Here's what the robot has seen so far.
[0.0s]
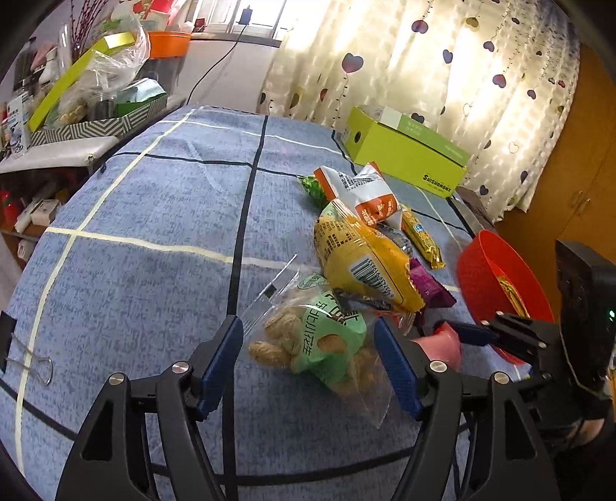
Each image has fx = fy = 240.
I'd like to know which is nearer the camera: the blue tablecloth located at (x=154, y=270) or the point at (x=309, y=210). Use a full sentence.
Of the blue tablecloth located at (x=154, y=270) and the point at (x=309, y=210), nearest the camera position is the blue tablecloth located at (x=154, y=270).
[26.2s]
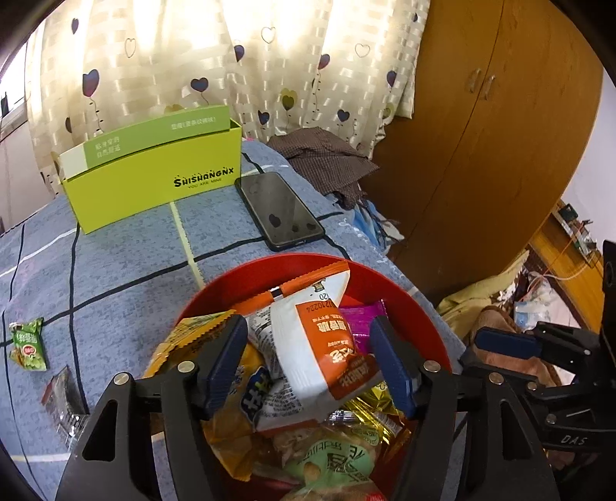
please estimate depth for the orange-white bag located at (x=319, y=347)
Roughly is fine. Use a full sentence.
In camera coordinates, the orange-white bag located at (x=319, y=347) has a depth of 4 inches.
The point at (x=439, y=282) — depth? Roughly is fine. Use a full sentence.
The point at (x=439, y=282) sits 36 inches from the camera.
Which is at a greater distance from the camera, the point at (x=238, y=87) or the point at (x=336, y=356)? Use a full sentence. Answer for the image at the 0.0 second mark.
Given the point at (x=238, y=87) and the point at (x=336, y=356), the farther one from the lens is the point at (x=238, y=87).
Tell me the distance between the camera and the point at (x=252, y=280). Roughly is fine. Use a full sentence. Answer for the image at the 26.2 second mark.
Along the camera's viewing axis, the point at (x=252, y=280) is 8 inches out.
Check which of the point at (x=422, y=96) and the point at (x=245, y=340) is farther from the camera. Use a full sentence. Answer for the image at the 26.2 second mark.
Depth comparison of the point at (x=422, y=96) and the point at (x=245, y=340): the farther is the point at (x=422, y=96).
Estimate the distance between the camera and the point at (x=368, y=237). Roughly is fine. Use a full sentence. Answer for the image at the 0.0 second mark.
Along the camera's viewing axis, the point at (x=368, y=237) is 6 inches out.
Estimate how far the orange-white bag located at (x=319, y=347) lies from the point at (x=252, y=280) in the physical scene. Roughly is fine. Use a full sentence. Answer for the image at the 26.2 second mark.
The Euclidean distance from the point at (x=252, y=280) to the orange-white bag located at (x=319, y=347) measures 4 inches.
